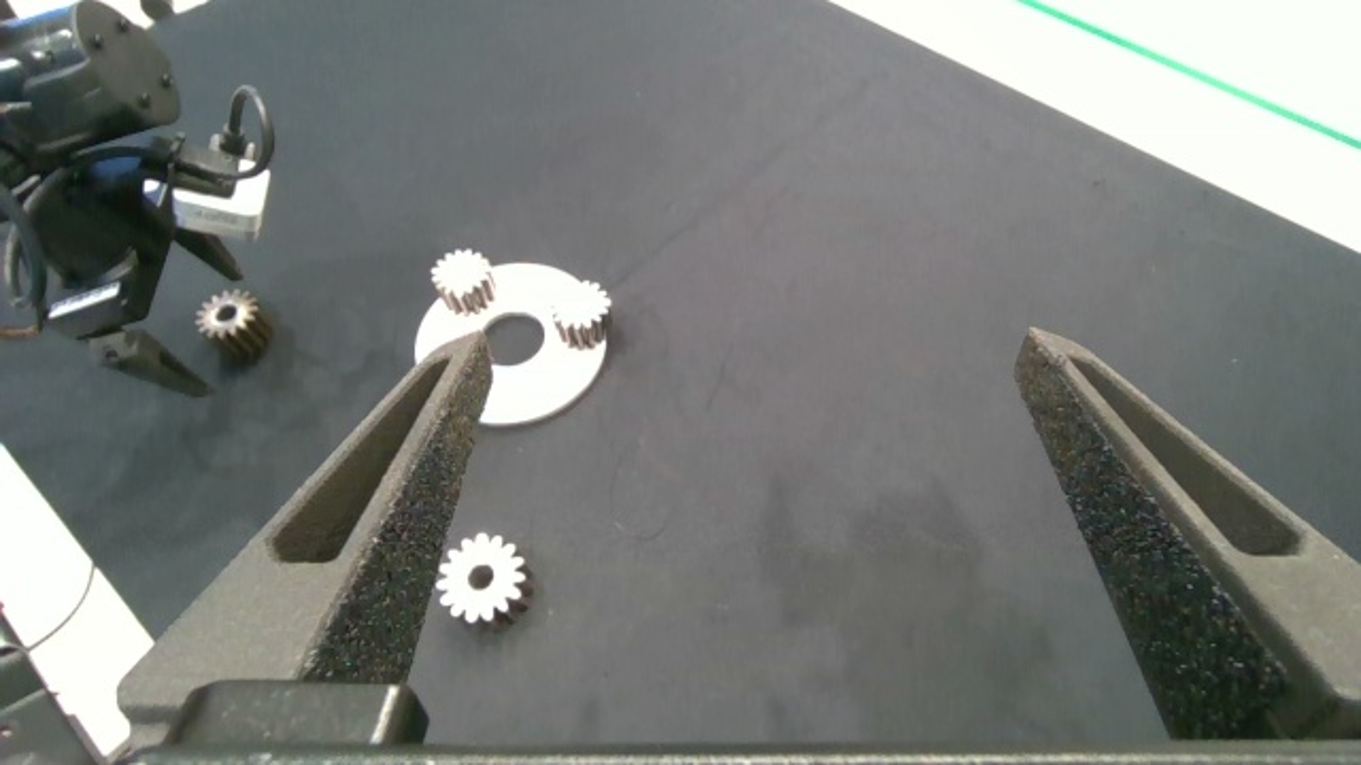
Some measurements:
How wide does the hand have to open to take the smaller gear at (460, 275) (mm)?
Around 39 millimetres.

